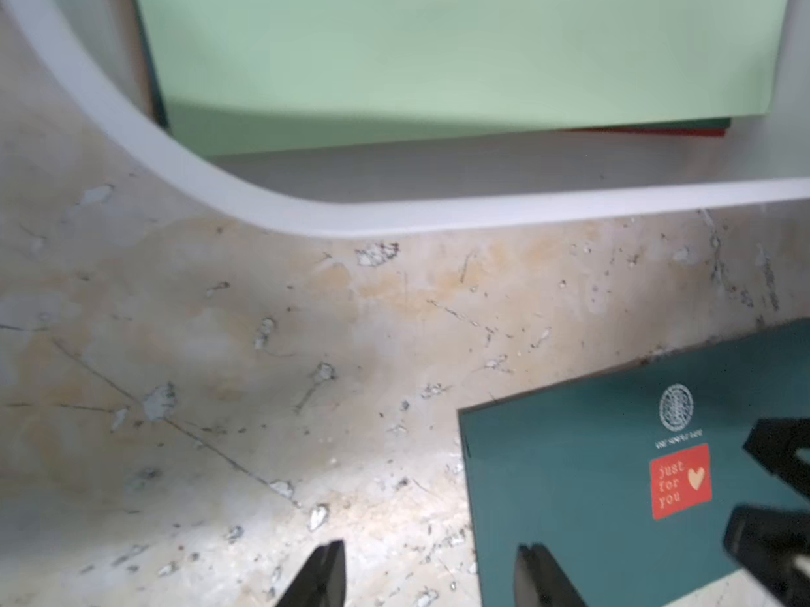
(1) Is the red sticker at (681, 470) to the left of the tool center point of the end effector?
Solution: no
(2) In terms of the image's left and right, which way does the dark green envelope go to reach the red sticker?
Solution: right
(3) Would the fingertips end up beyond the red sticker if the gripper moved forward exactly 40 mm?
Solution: no
